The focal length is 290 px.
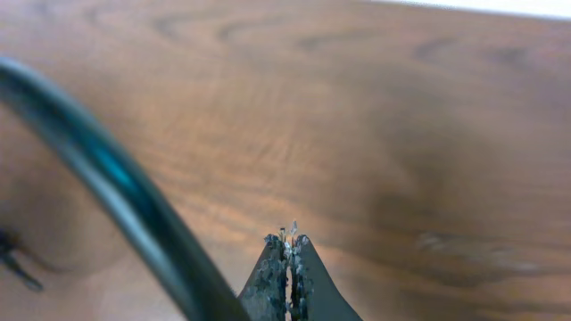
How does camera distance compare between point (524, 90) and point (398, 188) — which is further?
point (524, 90)

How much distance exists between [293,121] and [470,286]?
0.676 feet

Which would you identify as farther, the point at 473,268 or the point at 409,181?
the point at 409,181

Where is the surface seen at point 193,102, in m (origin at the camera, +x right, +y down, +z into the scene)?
(-0.099, -0.063, 0.319)

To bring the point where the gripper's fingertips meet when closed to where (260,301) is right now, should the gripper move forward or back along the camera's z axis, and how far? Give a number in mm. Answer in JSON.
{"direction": "back", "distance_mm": 37}

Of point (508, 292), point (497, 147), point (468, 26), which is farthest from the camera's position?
point (468, 26)

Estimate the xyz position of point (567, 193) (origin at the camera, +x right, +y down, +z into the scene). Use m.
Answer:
(0.246, 0.030, 0.247)

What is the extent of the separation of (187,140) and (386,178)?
19.9cm

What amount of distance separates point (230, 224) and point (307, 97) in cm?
15.4

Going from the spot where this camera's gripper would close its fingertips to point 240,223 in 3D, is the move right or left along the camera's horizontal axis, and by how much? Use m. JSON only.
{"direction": "left", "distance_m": 0.037}

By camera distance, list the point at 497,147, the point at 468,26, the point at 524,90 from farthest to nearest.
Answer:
the point at 468,26 > the point at 524,90 > the point at 497,147

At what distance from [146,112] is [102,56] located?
11.9 cm

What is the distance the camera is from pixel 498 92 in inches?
11.77

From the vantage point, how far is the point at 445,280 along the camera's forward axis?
0.733 ft

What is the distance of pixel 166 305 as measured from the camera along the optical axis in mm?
228

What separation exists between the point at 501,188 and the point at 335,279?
16.8cm

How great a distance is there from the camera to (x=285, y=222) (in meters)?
0.252

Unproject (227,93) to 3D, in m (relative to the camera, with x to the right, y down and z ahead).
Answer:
(-0.062, -0.073, 0.321)

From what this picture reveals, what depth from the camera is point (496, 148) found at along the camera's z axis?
0.887 ft

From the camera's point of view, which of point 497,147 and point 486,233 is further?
point 497,147

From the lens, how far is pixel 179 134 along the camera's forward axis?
30.1 centimetres

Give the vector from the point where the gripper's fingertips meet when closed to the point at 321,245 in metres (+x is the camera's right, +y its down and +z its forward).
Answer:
(0.033, 0.037, 0.147)

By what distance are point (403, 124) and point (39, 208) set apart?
36.2 centimetres

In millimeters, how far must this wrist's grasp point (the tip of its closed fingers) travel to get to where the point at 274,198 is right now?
168

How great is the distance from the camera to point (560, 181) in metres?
0.253

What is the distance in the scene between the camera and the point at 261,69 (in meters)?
0.334

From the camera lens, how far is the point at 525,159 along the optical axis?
26.4 centimetres
